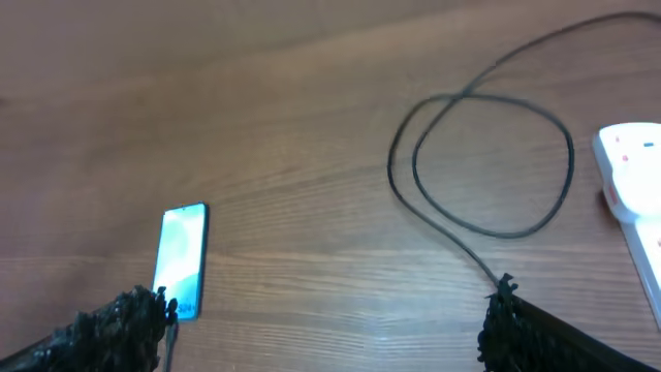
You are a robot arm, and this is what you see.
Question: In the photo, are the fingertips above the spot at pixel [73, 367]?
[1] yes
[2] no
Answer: 1

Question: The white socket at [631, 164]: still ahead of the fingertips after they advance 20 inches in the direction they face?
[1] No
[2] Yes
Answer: 1

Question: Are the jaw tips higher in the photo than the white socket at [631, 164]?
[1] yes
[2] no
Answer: 2

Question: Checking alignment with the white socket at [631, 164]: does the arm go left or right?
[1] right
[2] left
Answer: 1

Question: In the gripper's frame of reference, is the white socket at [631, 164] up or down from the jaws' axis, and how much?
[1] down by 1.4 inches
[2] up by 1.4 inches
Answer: 1

